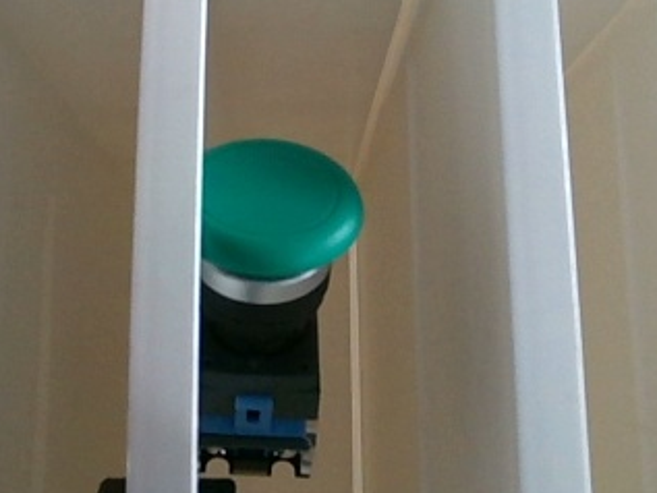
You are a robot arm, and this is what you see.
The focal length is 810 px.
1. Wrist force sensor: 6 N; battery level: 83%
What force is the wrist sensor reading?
The wrist force sensor reads 6 N.
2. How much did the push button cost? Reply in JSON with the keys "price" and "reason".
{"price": null, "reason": "The photo doesn't show what the button cost."}
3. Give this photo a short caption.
Green push button between two pale bars
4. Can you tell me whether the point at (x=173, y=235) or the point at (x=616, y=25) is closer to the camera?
Pretty sure it's the point at (x=173, y=235).
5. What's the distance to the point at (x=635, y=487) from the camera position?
246 mm from the camera.
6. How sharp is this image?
The image is a little soft and grainy, but the main shapes are still clear.
